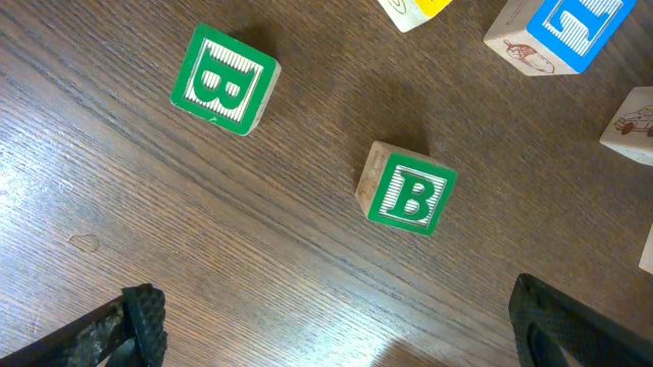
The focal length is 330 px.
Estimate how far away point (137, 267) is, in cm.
16.7
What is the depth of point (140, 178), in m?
0.155
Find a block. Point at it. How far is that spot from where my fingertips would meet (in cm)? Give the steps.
Where the fingertips would meet: pixel (323, 301), depth ~ 9.5 cm
Block: pixel (230, 72), depth ~ 11.7 cm
Ahead = object depth - fingertip depth = 11.7 - 9.5 = 2.2 cm
Right of the fingertips ~ -3.3 cm
Down from the fingertips ~ -7.3 cm
Distance = sqrt(ahead**2 + right**2 + down**2) = sqrt(2.2**2 + (-3.3)**2 + (-7.3)**2) = 8.3 cm
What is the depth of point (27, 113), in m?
0.143
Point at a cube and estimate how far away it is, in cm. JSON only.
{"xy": [549, 35], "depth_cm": 12.1}
